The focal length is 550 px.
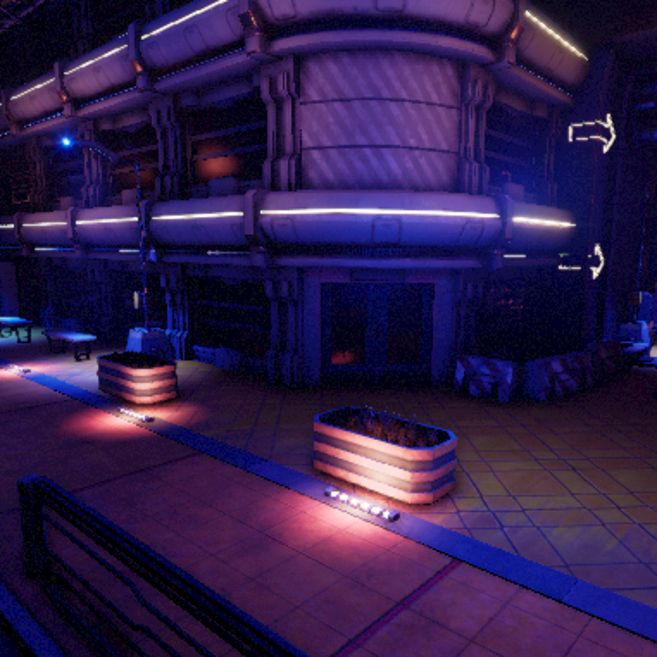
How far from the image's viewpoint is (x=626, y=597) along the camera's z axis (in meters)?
5.21

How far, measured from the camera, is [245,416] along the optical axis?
1147cm

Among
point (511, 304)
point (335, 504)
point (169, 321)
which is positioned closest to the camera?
point (335, 504)

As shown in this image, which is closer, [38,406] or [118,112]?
[38,406]

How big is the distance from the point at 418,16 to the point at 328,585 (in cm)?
1113

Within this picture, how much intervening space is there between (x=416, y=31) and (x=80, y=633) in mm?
11895

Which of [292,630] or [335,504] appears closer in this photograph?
[292,630]

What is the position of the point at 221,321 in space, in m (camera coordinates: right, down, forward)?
(-3.07, -0.17, 16.42)

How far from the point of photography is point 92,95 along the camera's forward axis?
18610 mm

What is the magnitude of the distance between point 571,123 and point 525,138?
1.66m

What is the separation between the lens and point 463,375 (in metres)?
13.2

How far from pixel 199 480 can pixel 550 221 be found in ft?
39.3

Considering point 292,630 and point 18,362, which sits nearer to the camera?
point 292,630

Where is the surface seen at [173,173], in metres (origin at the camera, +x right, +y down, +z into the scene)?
(-4.43, -4.46, 16.56)

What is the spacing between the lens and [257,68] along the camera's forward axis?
13.8 m

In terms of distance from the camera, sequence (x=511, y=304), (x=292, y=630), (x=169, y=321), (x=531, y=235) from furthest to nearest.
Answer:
(x=169, y=321)
(x=511, y=304)
(x=531, y=235)
(x=292, y=630)

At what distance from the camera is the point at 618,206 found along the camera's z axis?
19257mm

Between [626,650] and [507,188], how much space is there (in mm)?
12586

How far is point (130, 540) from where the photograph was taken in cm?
412

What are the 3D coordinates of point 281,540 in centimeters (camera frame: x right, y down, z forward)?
(-53, 253, 651)

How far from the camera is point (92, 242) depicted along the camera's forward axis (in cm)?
1939

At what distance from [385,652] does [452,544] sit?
1.96 metres

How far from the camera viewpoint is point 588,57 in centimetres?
1590
